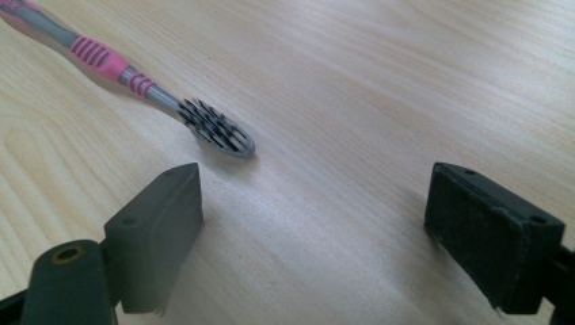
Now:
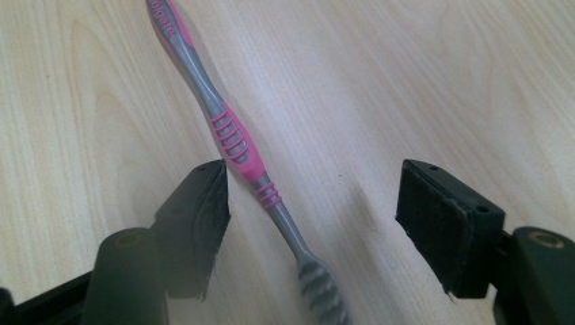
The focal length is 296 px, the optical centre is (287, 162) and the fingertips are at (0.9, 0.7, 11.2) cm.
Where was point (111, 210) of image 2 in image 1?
out of view
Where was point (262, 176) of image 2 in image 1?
[126, 70]
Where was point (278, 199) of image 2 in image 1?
[151, 83]
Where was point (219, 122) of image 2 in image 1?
[76, 47]
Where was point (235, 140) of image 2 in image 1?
[93, 52]
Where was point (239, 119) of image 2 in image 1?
[95, 40]
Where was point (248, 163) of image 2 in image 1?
[110, 62]
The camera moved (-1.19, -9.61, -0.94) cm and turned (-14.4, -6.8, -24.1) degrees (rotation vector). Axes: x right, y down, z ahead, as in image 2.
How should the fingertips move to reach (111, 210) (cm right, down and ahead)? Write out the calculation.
Match in image 1: out of view, so can't triangulate
Depth by eye ~ 12.7 cm
Right of the camera = (x - centre x) * depth / focal length = (111 - 287) * 12.7 / 296 = -7.6 cm
Down from the camera = (y - centre y) * depth / focal length = (210 - 162) * 12.7 / 296 = 2.1 cm
From the fingertips = (right, down, depth) - fingertips = (-7.6, 2.1, 12.7) - (0.9, 0.7, 11.2) = (-8.5, 1.4, 1.5) cm
Would the fingertips close on that exact spot? no
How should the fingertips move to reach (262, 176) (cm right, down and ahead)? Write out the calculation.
Match in image 1: (126, 70)
Lens distortion: small
With the camera's turn undone = (126, 70) rotated by (14.4, 6.8, 24.1) degrees = (220, -71)
Disparity in y = -71 - 176 = -247 px
Pixels from centre = -71 - 162 = -233 px
Depth = (focal length * move down - pixels from centre * move ahead) / disparity = (296 * (-9.61) - (-233) * (-0.94)) / (-247) = (-2844.56 - 219.02) / (-247) = -3063.58 / (-247) = 12.4 cm
Right of the camera = (x - centre x) * depth / focal length = (262 - 287) * 12.4 / 296 = -1.0 cm
Down from the camera = (y - centre y) * depth / focal length = (176 - 162) * 12.4 / 296 = 0.6 cm
From the fingertips = (right, down, depth) - fingertips = (-1.0, 0.6, 12.4) - (0.9, 0.7, 11.2) = (-1.9, -0.1, 1.2) cm
Would the fingertips close on that exact spot? maybe
